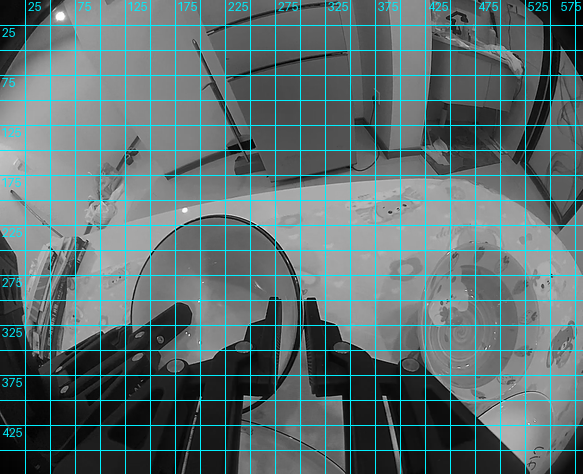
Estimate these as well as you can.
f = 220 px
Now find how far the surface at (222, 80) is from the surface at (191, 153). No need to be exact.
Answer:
They're about 0.7 m apart.
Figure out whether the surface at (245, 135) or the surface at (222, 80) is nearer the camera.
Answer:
The surface at (222, 80), by the look of it.
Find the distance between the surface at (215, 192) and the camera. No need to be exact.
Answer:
Roughly 1.4 m from the viewpoint.
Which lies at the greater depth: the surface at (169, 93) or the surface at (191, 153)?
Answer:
the surface at (191, 153)
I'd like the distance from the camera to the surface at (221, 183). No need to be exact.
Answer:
Approximately 1.4 m.
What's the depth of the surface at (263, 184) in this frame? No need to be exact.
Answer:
It's about 1.3 m away.
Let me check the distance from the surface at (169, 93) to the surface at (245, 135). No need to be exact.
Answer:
approx 0.6 m
